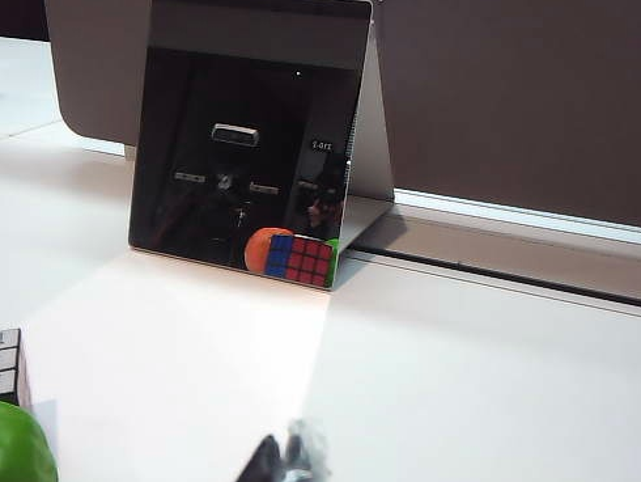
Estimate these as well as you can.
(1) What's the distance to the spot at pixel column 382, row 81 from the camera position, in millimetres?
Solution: 615 mm.
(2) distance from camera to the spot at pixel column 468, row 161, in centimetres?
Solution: 62.0 cm.
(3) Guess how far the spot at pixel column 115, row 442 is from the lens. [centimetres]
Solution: 33.7 cm.
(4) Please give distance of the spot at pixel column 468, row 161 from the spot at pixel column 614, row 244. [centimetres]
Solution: 17.0 cm.
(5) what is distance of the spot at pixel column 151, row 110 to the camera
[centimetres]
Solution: 52.2 cm.
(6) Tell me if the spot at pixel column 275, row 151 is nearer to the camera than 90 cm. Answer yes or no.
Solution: Yes.
